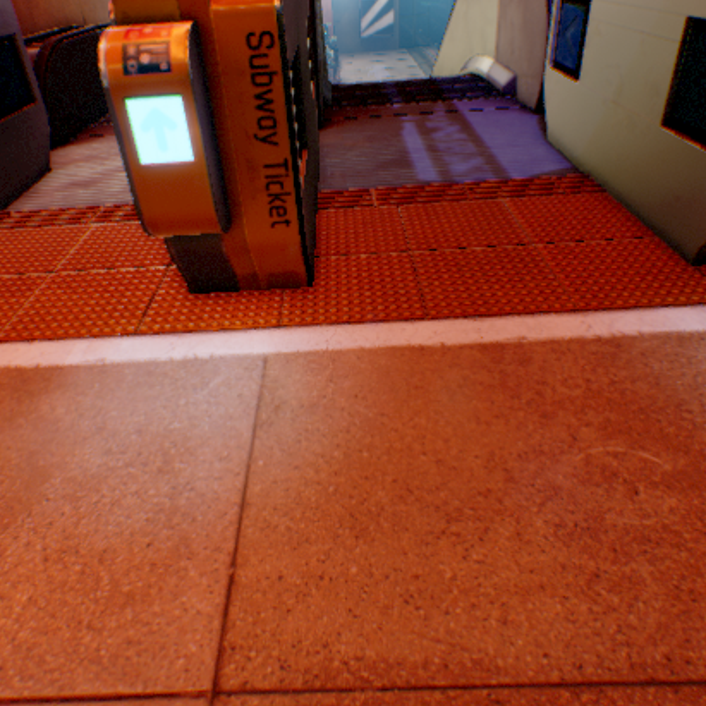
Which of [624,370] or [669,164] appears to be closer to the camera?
[624,370]

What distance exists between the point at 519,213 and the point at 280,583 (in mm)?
2002

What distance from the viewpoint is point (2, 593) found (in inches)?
48.3

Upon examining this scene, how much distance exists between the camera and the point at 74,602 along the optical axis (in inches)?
47.6

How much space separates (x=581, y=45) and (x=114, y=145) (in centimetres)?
314

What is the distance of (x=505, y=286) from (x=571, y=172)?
1.31 metres

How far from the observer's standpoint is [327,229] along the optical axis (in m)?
2.54

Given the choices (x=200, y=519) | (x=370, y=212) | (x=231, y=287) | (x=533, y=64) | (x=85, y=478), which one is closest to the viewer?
(x=200, y=519)

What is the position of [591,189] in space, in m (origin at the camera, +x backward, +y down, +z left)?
(-2.74, -0.83, -1.20)

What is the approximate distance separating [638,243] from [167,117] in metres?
1.92

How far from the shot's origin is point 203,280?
6.84 ft

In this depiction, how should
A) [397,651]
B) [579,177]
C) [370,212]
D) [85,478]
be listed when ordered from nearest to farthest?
[397,651]
[85,478]
[370,212]
[579,177]

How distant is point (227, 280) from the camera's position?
6.87ft

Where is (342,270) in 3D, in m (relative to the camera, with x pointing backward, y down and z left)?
(-2.23, -0.35, 0.05)

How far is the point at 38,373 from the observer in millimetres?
1802

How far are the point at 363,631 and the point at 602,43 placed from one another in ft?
9.08

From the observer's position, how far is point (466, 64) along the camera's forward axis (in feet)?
18.4

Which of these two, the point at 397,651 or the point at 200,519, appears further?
the point at 200,519

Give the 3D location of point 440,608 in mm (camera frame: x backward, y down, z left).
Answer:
(-1180, 496, -169)

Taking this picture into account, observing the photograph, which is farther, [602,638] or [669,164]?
[669,164]

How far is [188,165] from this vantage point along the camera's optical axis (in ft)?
4.96

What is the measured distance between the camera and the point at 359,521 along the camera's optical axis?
52.6 inches

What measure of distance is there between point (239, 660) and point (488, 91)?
4616 millimetres
